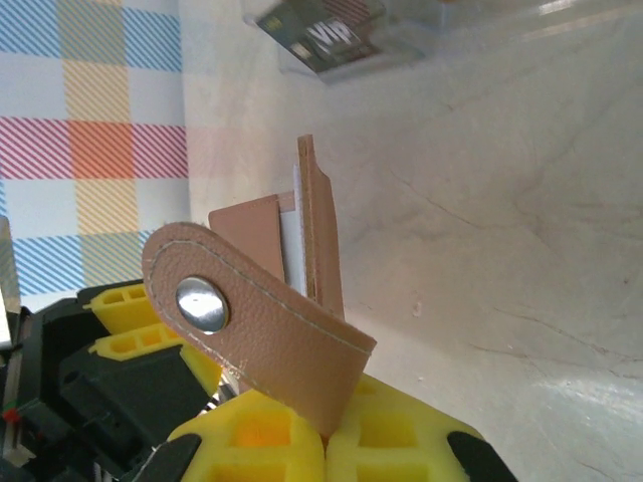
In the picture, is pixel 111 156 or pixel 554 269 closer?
pixel 554 269

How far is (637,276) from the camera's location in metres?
0.111

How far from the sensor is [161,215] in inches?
26.08

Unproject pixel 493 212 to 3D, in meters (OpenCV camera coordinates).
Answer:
(0.067, -0.011, 0.150)

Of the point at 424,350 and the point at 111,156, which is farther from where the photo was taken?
the point at 111,156

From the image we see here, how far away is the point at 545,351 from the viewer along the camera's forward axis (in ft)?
0.449

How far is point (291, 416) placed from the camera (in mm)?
70

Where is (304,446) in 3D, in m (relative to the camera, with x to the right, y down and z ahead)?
(-0.002, 0.032, 0.061)

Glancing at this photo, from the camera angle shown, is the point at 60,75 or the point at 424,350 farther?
the point at 60,75

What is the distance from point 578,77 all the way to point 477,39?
0.144ft

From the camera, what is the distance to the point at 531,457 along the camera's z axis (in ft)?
0.474

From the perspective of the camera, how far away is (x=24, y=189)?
0.568m

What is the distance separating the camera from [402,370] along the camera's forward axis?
20.5 centimetres

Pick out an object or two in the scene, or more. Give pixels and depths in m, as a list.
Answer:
- holder (260,341): 0.061 m

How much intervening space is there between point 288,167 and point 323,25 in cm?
12.8

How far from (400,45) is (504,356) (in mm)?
144

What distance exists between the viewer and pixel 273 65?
0.311 m

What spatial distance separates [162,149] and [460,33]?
0.588 m
